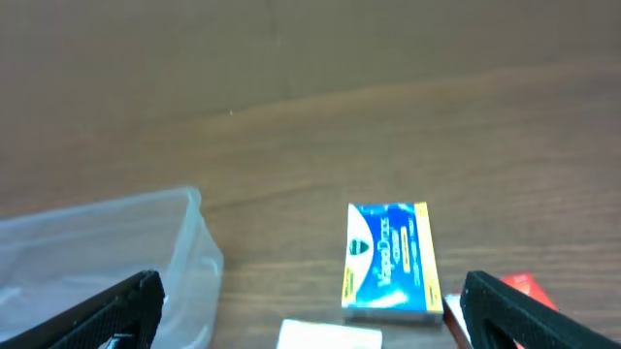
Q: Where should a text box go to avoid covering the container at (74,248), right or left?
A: right
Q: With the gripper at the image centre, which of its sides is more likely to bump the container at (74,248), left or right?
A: left
